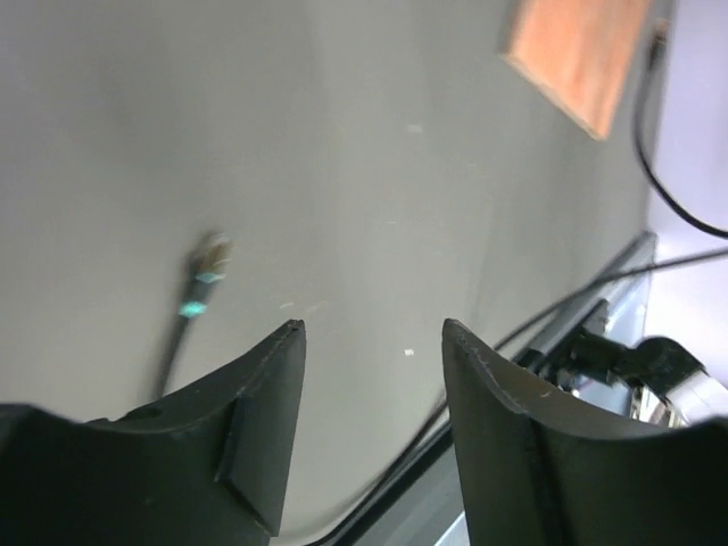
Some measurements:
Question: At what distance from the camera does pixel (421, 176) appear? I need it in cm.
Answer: Approximately 33.3 centimeters.

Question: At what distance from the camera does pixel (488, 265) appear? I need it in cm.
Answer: Approximately 42.9 centimeters.

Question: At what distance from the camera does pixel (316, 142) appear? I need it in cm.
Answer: Approximately 26.5 centimeters.

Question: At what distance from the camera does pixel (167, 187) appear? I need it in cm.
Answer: Approximately 21.6 centimeters.

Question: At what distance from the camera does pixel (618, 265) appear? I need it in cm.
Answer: Approximately 68.4 centimeters.

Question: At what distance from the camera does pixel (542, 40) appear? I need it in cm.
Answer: Approximately 36.8 centimeters.

